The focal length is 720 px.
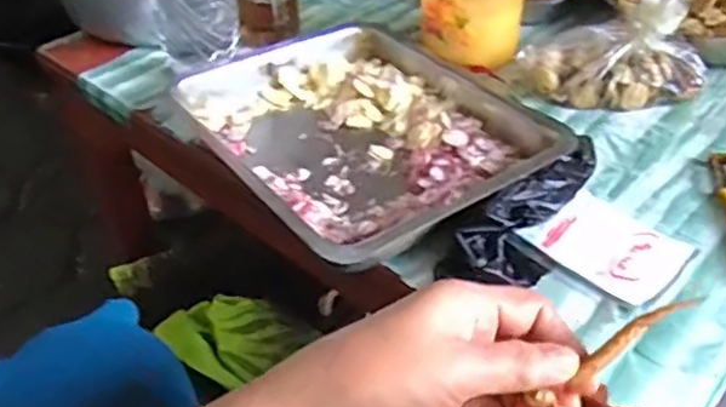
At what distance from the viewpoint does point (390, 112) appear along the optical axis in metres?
0.731

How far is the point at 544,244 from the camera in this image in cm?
58.1

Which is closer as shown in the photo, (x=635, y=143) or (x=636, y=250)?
(x=636, y=250)

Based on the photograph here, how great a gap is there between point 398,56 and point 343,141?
0.146 metres

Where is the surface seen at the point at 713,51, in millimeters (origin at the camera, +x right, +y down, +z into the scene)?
(391, -170, 799)

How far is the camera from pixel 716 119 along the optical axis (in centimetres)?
72.9

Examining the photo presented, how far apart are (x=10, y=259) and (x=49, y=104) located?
17.99 inches

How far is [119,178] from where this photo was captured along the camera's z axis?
112.2 centimetres

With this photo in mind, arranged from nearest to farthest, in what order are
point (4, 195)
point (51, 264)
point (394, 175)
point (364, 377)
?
point (364, 377) → point (394, 175) → point (51, 264) → point (4, 195)

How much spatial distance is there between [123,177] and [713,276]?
0.863m

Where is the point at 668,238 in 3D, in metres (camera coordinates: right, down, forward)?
(0.249, 0.028, 0.582)

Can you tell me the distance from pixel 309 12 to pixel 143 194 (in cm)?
38.8

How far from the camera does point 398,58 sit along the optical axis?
0.797 metres

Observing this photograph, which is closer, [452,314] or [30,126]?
[452,314]

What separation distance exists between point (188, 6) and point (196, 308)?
390mm

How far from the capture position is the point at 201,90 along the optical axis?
0.731 metres

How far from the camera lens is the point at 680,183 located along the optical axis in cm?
65.1

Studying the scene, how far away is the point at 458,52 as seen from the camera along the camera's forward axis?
794mm

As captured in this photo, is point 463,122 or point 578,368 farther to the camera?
point 463,122

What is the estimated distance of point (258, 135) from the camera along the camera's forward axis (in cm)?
73.2

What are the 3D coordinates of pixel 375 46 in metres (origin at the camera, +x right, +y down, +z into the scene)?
(0.014, -0.176, 0.810)

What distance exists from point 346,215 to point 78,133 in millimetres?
743

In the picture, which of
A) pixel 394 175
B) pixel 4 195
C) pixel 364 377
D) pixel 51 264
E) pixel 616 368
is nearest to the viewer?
pixel 364 377
